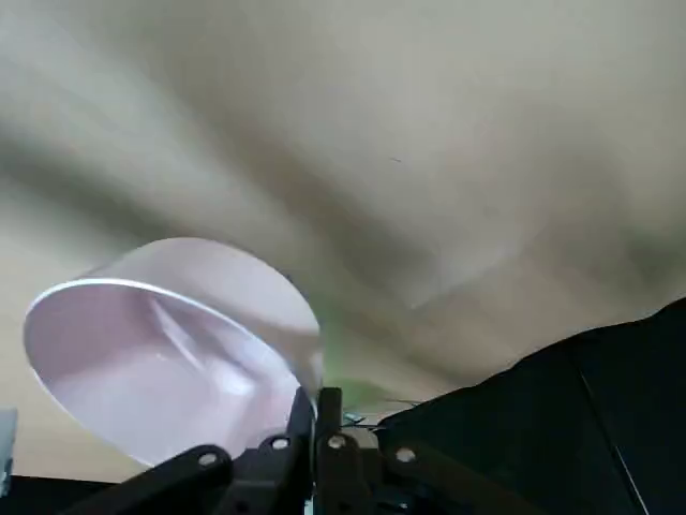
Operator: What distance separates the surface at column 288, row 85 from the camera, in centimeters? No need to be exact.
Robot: ~33 cm
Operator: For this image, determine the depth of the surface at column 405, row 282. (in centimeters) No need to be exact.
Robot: ~55 cm
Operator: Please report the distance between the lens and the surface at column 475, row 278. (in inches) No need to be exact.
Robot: ~22 in
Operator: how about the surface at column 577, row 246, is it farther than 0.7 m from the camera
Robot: No
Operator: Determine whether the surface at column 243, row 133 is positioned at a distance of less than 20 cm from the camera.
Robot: No
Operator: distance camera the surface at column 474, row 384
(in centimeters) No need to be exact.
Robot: ~85 cm
